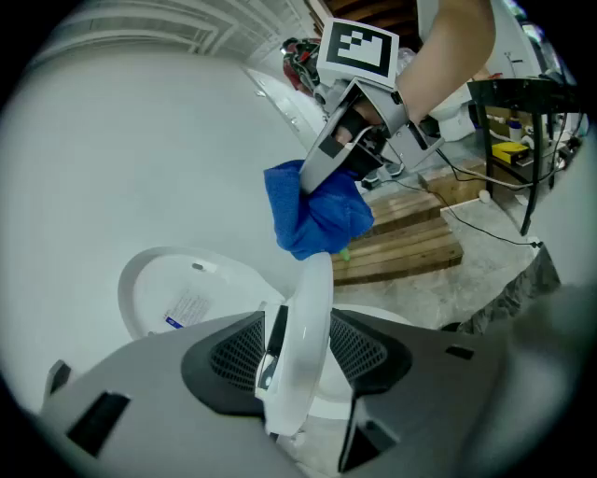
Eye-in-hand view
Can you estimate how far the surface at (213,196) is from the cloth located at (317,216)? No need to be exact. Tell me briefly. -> Around 0.67 metres, point to point.
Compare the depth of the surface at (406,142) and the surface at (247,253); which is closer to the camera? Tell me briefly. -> That would be the surface at (406,142).
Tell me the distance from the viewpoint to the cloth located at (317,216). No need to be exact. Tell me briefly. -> It's about 0.17 metres away.
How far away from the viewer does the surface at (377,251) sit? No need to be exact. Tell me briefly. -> It's about 0.93 metres away.
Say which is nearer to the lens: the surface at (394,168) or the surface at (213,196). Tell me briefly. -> The surface at (213,196), by the look of it.
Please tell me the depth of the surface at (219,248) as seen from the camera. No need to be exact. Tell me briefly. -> Depth: 0.60 metres.
